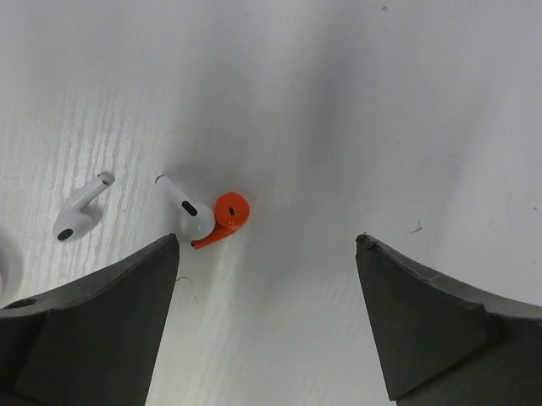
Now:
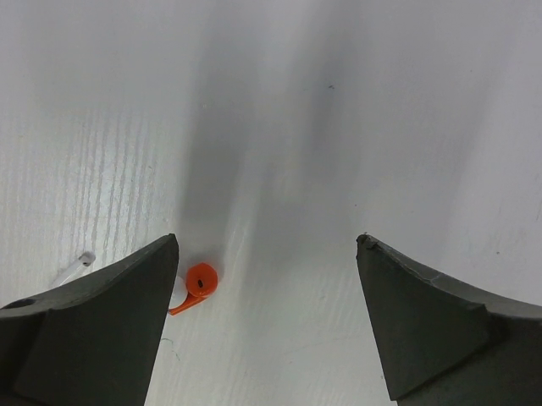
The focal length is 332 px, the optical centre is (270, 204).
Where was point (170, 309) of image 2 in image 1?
[193, 241]
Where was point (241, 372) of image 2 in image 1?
[263, 321]
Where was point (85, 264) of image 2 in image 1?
[104, 182]
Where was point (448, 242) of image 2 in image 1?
[486, 192]
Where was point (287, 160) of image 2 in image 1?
[331, 85]
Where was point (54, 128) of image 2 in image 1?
[81, 22]
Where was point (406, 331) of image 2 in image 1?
on the gripper
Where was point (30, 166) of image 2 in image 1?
[50, 63]
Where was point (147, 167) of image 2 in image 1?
[182, 78]
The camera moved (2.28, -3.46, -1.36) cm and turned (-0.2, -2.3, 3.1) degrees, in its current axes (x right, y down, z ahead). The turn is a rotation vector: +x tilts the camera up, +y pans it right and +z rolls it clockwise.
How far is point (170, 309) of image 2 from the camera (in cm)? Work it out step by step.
Match in image 1: (193, 241)
Lens distortion: small
Corrected for the turn = (193, 241) rotated by (0.2, 2.3, -3.1) degrees = (209, 243)
Parallax in y = 243 - 309 = -66 px
Pixels from centre = 243 - 204 = 39 px
Depth = (focal length * move down - pixels from centre * move ahead) / parallax = (332 * (-3.46) - 39 * (-1.36)) / (-66) = (-1148.72 - (-53.04)) / (-66) = -1095.68 / (-66) = 16.6 cm
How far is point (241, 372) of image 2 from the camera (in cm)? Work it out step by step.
Match in image 1: (263, 321)
Lens distortion: small
Corrected for the turn = (263, 321) rotated by (0.2, 2.3, -3.1) degrees = (283, 320)
Parallax in y = 320 - 372 = -52 px
Pixels from centre = 320 - 204 = 116 px
Depth = (focal length * move down - pixels from centre * move ahead) / parallax = (332 * (-3.46) - 116 * (-1.36)) / (-52) = (-1148.72 - (-157.76)) / (-52) = -990.96 / (-52) = 19.1 cm
